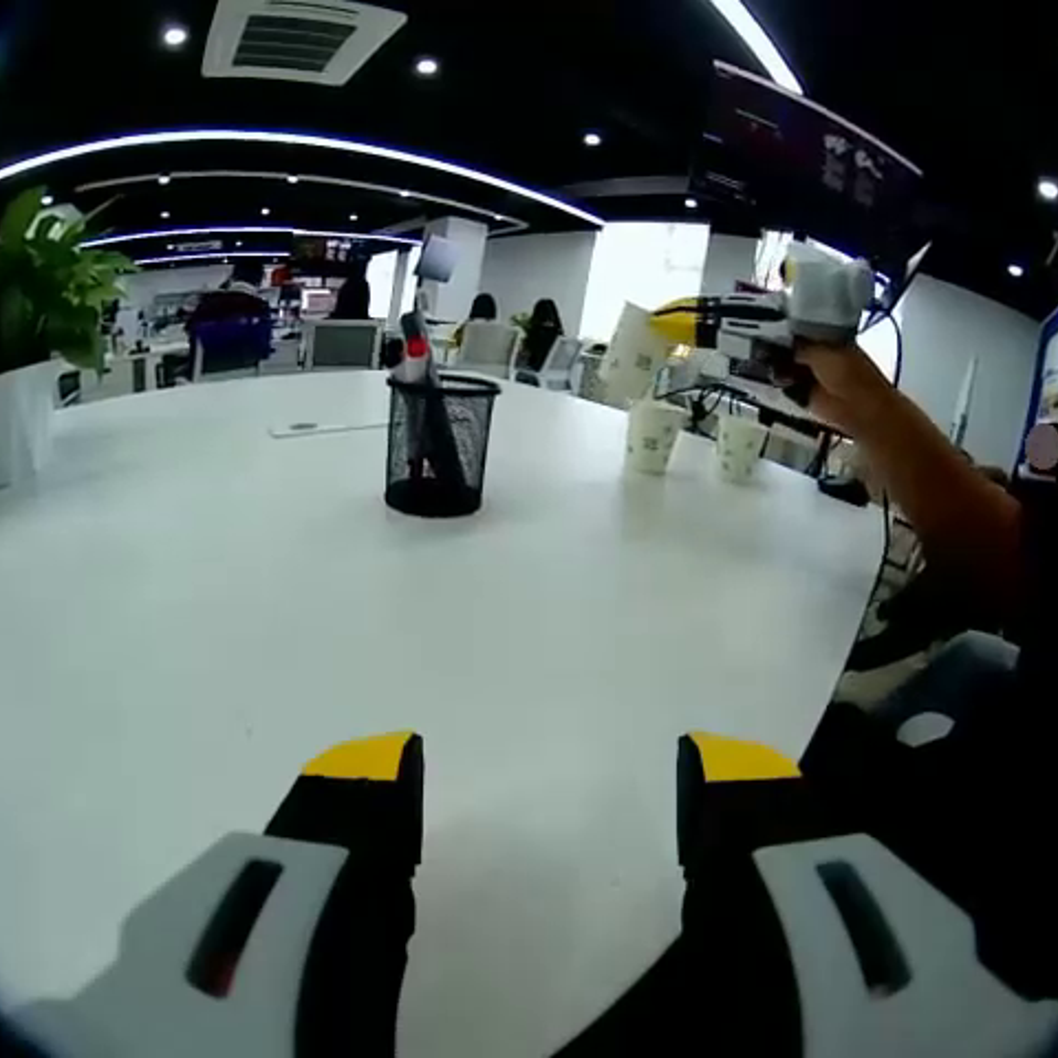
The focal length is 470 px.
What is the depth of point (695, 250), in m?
4.327
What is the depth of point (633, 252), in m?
4.812
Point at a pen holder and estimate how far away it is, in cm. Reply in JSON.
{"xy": [437, 428], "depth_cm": 32.5}
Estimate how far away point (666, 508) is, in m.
0.460
